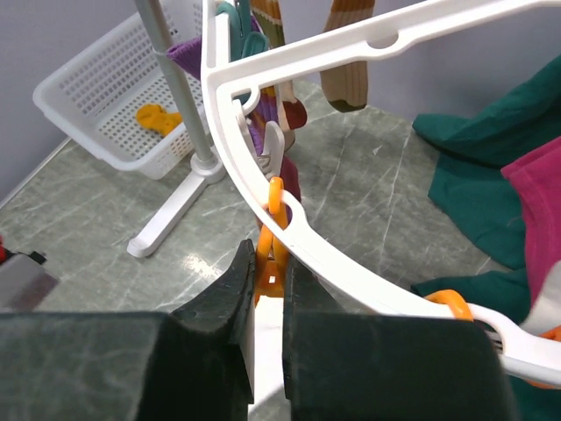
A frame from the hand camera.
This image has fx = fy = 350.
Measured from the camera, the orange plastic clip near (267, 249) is 125 millimetres away.
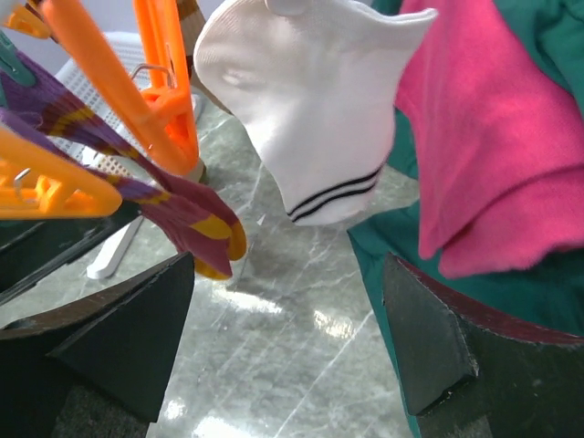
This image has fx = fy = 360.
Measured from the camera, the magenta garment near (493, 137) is 182 millimetres away.
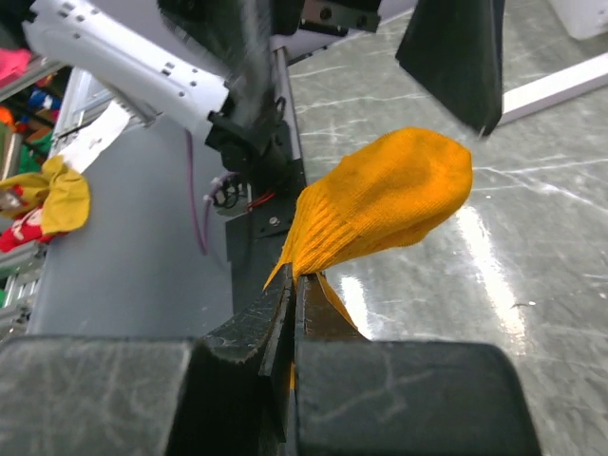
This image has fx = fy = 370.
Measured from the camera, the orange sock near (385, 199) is 129 millimetres away.
